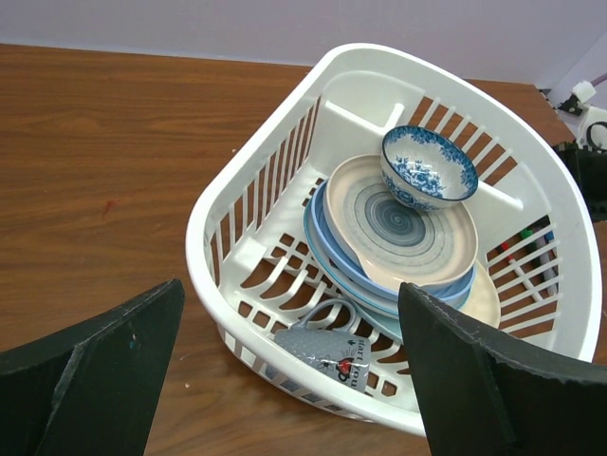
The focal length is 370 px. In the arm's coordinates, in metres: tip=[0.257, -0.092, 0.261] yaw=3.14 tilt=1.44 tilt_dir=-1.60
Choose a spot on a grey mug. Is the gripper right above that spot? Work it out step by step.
Grey mug: at (328, 346)
Where the gripper would land: (262, 353)
Offset right in the image ≈ 0.069 m
Offset up in the image ≈ 0.037 m
Image right, in the arm's axes = (cos(yaw), sin(yaw)) = (cos(3.14), sin(3.14)) = (-1.000, 0.002)
Image up, in the arm's axes = (-sin(yaw), cos(yaw)) = (-0.002, -1.000)
Move = offset right · image right + offset up · image up = 0.069 · (-1.000, 0.002) + 0.037 · (-0.002, -1.000) = (-0.069, -0.037) m
New position = tip + move = (0.257, -0.092) + (-0.069, -0.037) = (0.188, -0.129) m
Length of the move = √((-0.069)² + (-0.037)²) = 0.078 m
Lined up (within 0.02 m)? 0.078 ≥ 0.02, so no
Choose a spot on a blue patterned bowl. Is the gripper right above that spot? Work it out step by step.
Blue patterned bowl: at (429, 165)
Where the gripper would land: (262, 353)
Offset right in the image ≈ 0.204 m
Offset up in the image ≈ 0.268 m
Image right, in the arm's axes = (cos(yaw), sin(yaw)) = (cos(3.14), sin(3.14)) = (-1.000, 0.002)
Image up, in the arm's axes = (-sin(yaw), cos(yaw)) = (-0.002, -1.000)
Move = offset right · image right + offset up · image up = 0.204 · (-1.000, 0.002) + 0.268 · (-0.002, -1.000) = (-0.205, -0.268) m
New position = tip + move = (0.257, -0.092) + (-0.205, -0.268) = (0.052, -0.360) m
Length of the move = √((-0.205)² + (-0.268)²) = 0.337 m
Lined up (within 0.02 m)? 0.337 ≥ 0.02, so no
